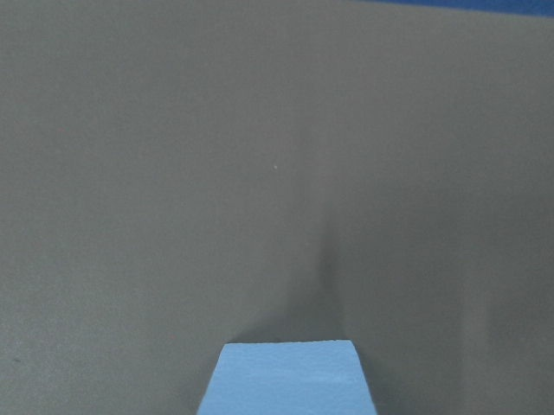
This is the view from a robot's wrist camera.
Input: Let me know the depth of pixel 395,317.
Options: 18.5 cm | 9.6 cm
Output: 18.5 cm
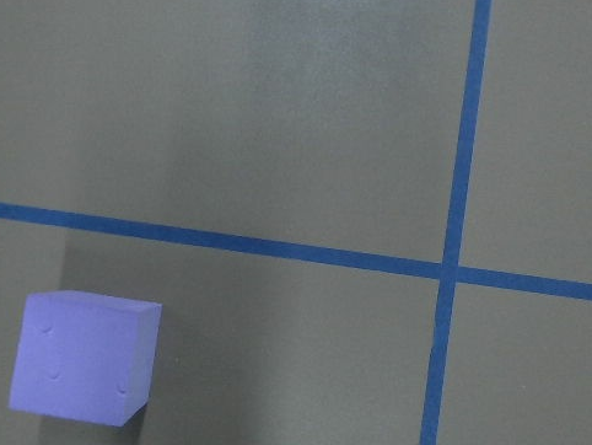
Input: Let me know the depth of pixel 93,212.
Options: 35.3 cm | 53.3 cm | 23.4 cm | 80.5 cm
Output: 35.3 cm
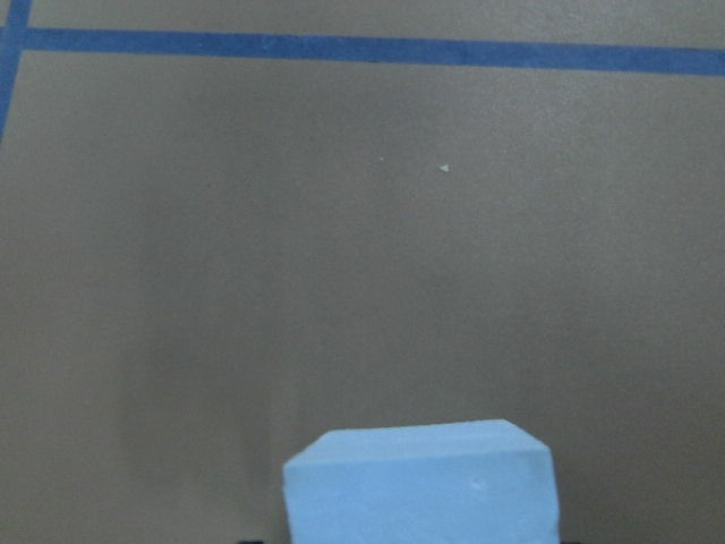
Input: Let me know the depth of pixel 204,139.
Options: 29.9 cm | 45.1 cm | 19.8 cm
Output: 19.8 cm
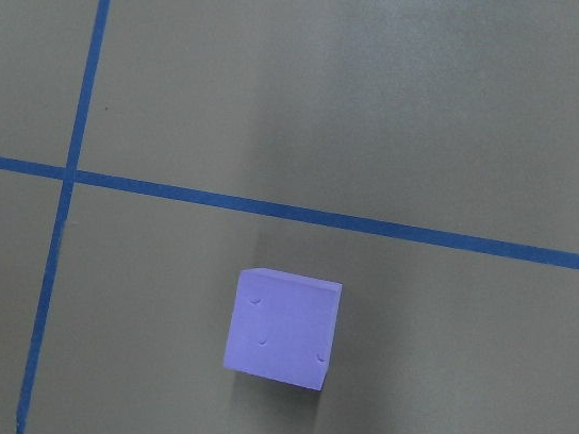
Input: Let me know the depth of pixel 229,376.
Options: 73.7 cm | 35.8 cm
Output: 35.8 cm
